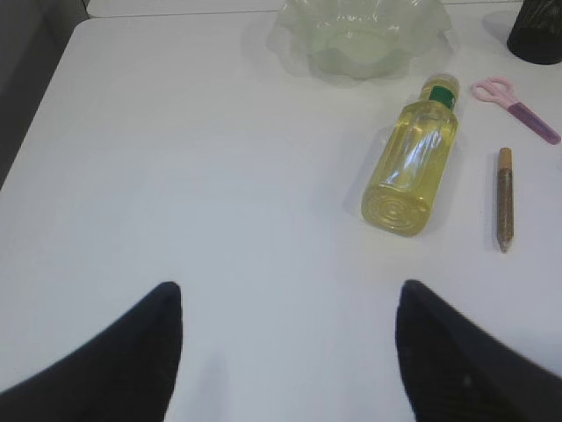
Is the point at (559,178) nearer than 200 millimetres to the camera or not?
No.
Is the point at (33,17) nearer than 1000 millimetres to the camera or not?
Yes.
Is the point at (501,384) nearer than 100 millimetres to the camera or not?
Yes.
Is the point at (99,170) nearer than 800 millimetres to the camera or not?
Yes.
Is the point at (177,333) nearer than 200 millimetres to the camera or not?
Yes.
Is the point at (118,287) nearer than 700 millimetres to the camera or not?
Yes.
